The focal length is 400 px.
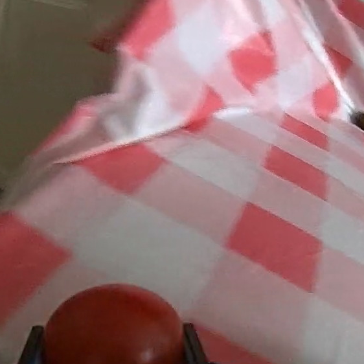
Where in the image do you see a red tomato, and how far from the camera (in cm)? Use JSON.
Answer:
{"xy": [115, 345], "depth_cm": 9.5}

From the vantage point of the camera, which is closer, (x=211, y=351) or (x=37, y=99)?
(x=211, y=351)

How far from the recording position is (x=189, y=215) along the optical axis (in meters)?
0.23

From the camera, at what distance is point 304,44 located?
416 mm

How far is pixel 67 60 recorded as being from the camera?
78.6cm

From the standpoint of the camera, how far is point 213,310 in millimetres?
172

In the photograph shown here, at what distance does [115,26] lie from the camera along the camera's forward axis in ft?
1.05

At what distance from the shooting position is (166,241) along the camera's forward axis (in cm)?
20.0

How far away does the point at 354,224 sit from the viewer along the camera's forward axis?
0.28m

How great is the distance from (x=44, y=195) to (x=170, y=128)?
0.12 meters

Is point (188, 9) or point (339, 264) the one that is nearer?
point (339, 264)

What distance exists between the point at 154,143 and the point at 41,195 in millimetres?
105

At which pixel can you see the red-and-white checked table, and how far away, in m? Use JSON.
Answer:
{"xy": [343, 227], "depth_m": 0.274}

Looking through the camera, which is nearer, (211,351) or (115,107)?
(211,351)

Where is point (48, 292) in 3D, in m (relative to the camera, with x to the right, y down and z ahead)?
(-0.054, 0.045, 0.151)

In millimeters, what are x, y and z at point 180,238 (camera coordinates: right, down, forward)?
(-1, 29, 205)

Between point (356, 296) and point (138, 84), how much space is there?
0.615 feet

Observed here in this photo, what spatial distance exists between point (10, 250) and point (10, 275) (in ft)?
0.05

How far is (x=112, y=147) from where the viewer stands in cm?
24.9
